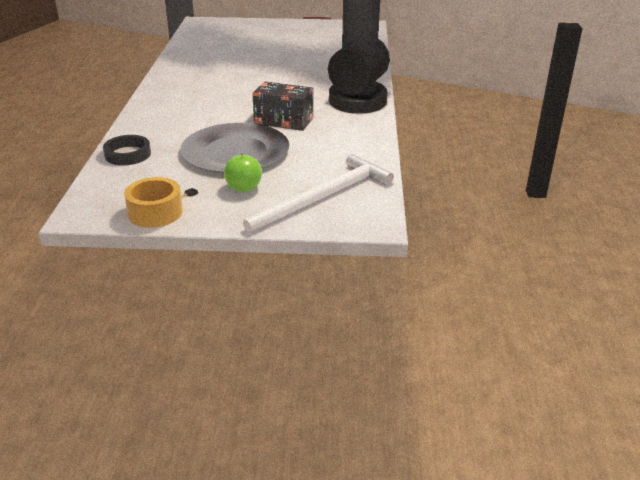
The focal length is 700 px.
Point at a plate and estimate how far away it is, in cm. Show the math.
Location: (232, 142)
Edges: (181, 152), (287, 139)
Size in the image = √((287 - 181)² + (152 - 139)²) = 107 px
Physical size ≈ 23.0 cm
Distance = focal length · physical size / size in the image = 700 · 23.0 / 107 = 150.5 cm
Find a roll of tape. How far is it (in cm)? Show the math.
Location: (157, 209)
Edges: (126, 206), (180, 197)
Size in the image = √((180 - 126)² + (206 - 197)²) = 55 px
Physical size ≈ 9.7 cm
Distance = focal length · physical size / size in the image = 700 · 9.7 / 55 = 123.5 cm
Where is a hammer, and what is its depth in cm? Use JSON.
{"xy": [320, 191], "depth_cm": 133.5}
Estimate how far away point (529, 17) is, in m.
3.761
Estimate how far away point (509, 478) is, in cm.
186.3
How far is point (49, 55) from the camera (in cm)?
450.6
